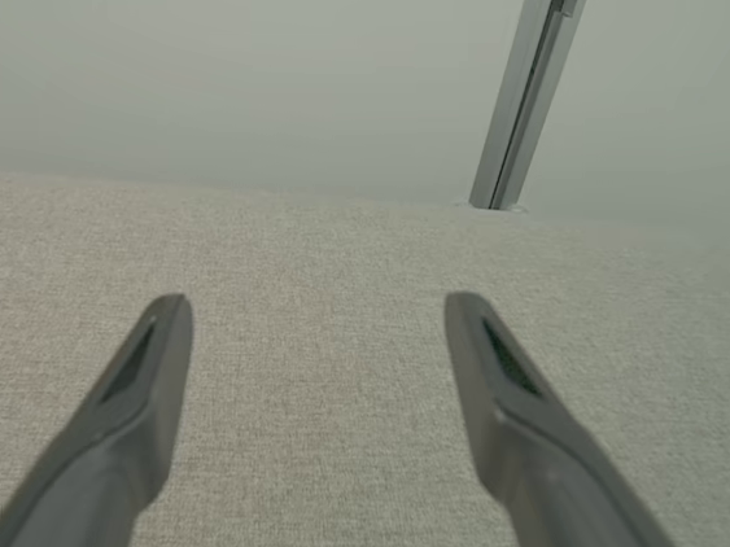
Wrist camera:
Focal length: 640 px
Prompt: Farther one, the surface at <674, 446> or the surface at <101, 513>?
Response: The surface at <674, 446>.

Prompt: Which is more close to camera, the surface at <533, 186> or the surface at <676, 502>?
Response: The surface at <676, 502>.

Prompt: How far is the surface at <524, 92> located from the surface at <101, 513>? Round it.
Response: Roughly 74 cm.

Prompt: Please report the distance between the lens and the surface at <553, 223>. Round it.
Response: Roughly 46 cm.

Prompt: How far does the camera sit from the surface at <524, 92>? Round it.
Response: Roughly 74 cm.

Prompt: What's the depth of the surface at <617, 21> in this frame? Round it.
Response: Roughly 71 cm.

